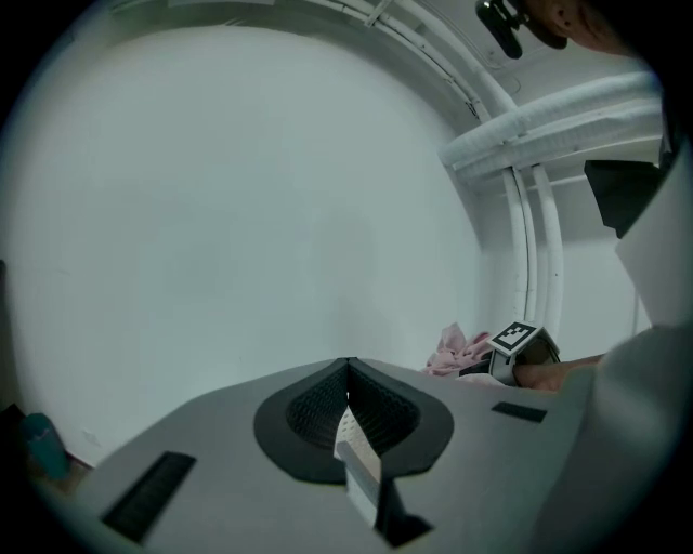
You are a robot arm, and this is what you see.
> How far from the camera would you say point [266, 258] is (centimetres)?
34.6 centimetres
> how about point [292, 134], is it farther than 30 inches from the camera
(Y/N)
N
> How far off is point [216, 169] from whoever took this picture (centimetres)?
28.4 centimetres
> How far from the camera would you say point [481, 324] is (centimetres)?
89.3 centimetres
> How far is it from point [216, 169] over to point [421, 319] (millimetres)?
793 millimetres
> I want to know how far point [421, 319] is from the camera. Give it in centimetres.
58.8 centimetres
